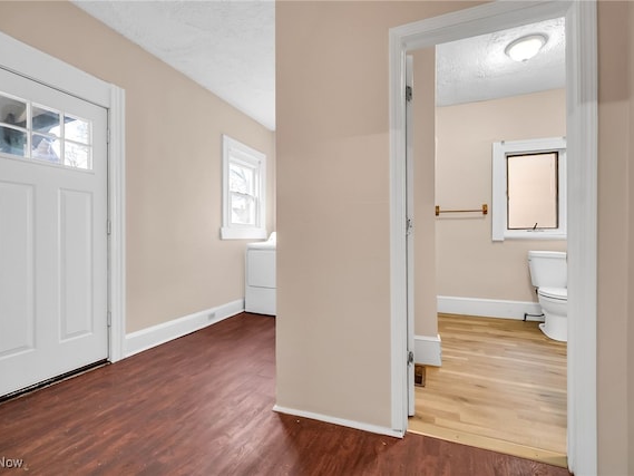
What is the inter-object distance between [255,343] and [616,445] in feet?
7.26

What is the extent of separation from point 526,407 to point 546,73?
9.53ft

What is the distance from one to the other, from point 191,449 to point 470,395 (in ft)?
4.90

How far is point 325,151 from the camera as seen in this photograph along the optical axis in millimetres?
1526

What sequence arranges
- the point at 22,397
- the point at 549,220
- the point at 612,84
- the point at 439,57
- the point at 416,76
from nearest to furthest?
the point at 612,84, the point at 22,397, the point at 416,76, the point at 439,57, the point at 549,220

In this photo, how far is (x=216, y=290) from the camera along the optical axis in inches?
132

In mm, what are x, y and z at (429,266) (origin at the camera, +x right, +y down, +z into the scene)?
(816, 209, 2264)

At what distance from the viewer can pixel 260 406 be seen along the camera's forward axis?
169 centimetres

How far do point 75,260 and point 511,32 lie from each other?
347 centimetres

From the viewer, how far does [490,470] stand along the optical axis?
1.21 metres

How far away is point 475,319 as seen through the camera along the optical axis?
3.36 meters

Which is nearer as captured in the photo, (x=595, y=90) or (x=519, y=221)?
(x=595, y=90)

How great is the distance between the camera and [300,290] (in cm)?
159

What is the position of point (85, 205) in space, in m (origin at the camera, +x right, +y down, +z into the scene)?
(-1.57, -0.22, 2.12)

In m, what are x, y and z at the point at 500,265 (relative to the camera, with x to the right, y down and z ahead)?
(2.01, 0.30, 3.42)

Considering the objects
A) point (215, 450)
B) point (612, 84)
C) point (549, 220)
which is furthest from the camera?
point (549, 220)

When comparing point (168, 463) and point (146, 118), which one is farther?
point (146, 118)

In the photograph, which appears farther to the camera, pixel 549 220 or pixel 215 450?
pixel 549 220

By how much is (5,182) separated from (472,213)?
12.9ft

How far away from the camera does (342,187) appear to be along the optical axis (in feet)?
4.92

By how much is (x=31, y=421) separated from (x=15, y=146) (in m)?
1.48

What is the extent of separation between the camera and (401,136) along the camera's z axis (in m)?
1.41

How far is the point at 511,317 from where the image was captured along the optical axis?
335 centimetres
